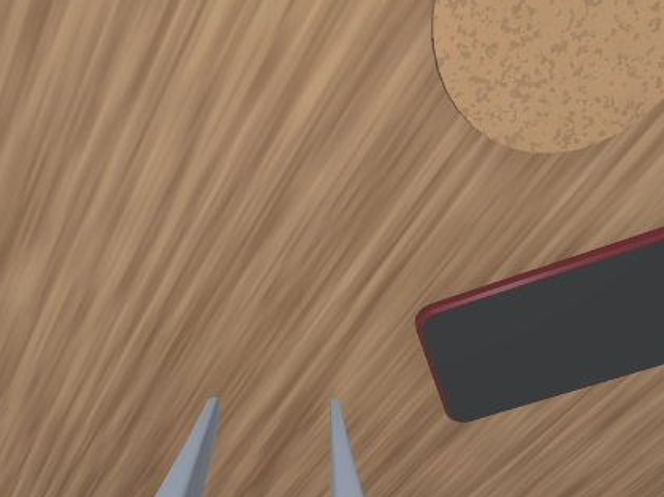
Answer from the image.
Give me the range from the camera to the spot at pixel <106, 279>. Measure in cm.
22 cm.

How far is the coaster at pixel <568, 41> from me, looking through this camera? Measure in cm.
18 cm.

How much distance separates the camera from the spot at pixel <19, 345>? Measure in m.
0.23 m.

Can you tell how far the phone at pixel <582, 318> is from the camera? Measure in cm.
22 cm.

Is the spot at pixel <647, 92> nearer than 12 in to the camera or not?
Yes.

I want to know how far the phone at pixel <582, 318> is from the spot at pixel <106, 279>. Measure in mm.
220 mm.

